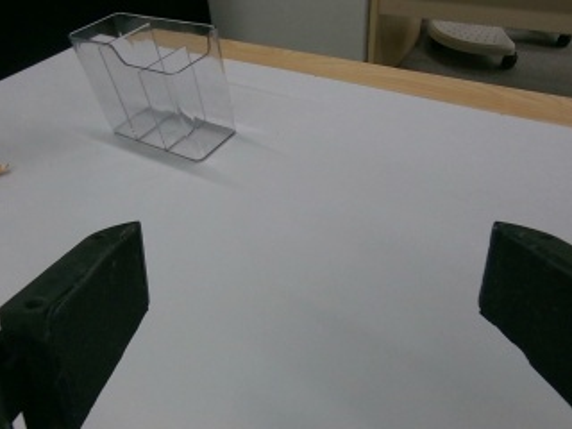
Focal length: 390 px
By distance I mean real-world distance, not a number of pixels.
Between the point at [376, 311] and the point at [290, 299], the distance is 2 in.
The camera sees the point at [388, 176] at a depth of 12 in.
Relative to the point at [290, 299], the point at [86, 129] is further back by 7 in.
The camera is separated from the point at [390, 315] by 9 in.
